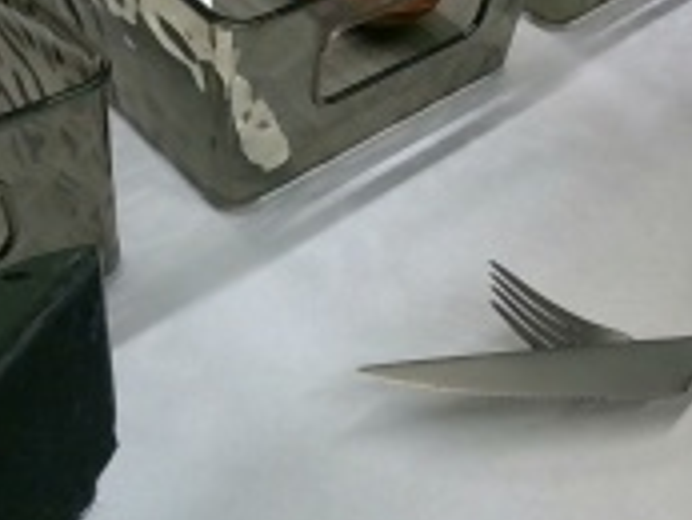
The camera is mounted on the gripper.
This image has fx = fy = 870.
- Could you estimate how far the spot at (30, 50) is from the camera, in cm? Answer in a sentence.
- I'd say 25.1 cm.
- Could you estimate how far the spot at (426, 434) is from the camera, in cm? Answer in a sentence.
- I'd say 24.9 cm.
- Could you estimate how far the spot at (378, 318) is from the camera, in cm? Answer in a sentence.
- I'd say 27.3 cm.
